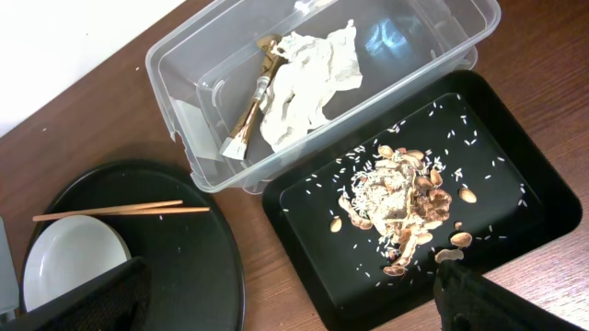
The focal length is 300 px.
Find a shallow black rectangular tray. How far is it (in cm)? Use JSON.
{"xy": [361, 298], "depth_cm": 34.2}
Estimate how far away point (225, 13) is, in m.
0.335
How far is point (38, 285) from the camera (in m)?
0.443
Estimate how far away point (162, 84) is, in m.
0.329
